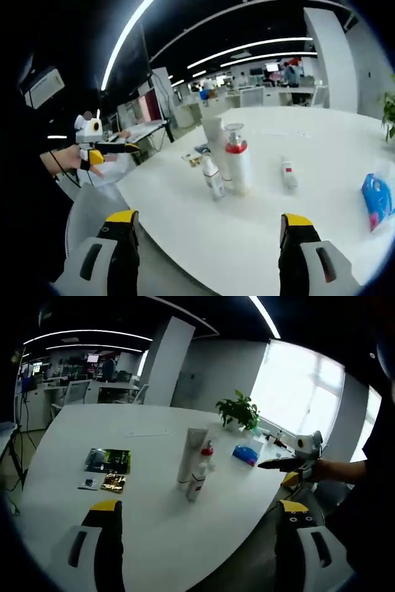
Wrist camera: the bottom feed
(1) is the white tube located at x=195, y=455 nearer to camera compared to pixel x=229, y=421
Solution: Yes.
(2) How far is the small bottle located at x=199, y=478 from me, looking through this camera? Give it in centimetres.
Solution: ~29.8 cm.
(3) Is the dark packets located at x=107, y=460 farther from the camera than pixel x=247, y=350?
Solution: No.
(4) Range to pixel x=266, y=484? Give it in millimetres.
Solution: ~526 mm.
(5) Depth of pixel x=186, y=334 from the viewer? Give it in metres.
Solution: ~2.284 m.
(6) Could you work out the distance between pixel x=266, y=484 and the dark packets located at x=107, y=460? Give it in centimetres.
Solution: ~64.6 cm.
